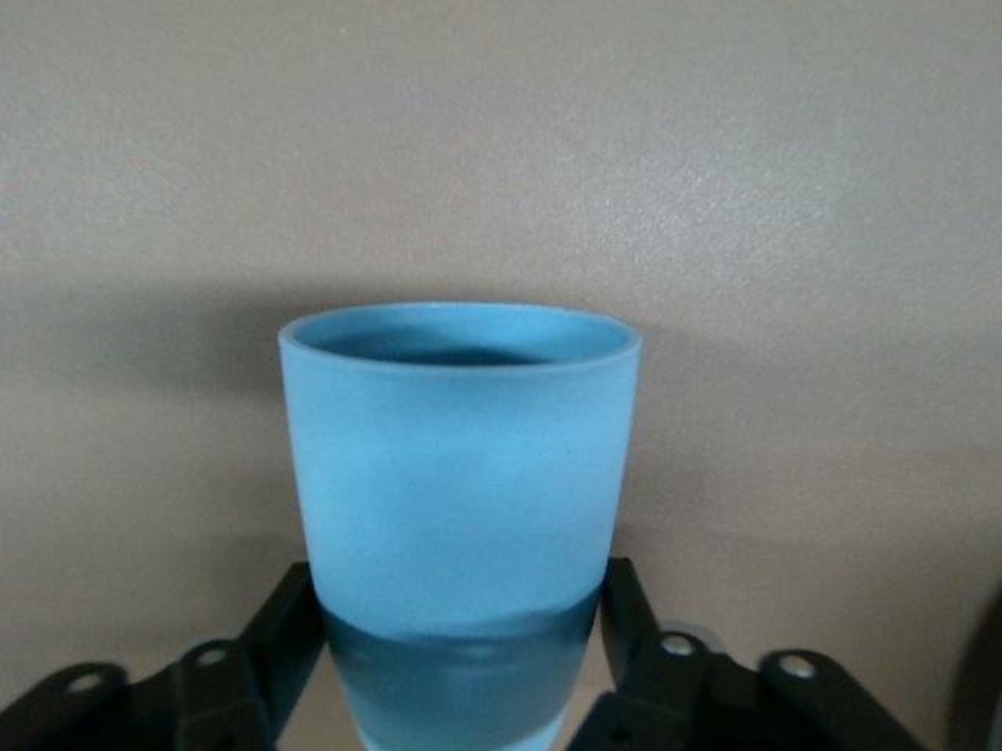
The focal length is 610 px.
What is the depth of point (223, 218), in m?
0.163
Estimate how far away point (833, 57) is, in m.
0.155
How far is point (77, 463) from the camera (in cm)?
17.3
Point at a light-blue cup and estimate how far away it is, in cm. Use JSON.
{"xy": [461, 429], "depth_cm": 10.7}
